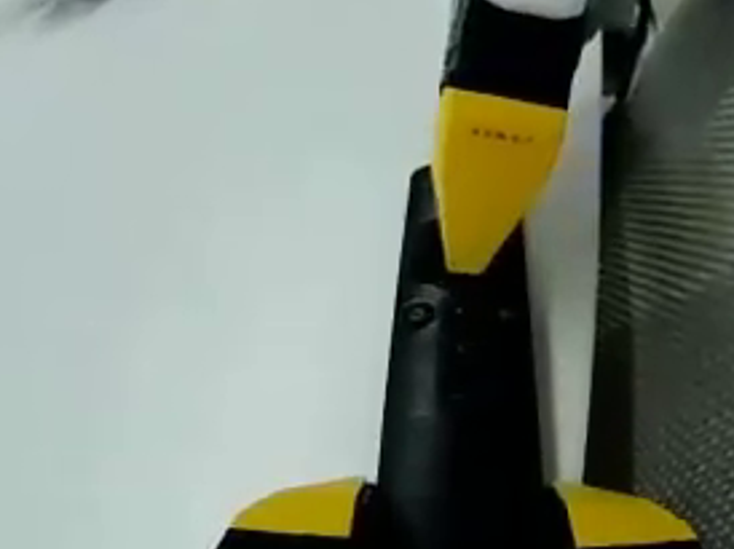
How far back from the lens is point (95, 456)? approximately 6 in
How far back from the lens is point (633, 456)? approximately 6 in
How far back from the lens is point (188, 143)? approximately 10 in
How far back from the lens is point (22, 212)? approximately 10 in
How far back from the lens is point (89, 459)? approximately 6 in
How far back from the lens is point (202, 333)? approximately 7 in
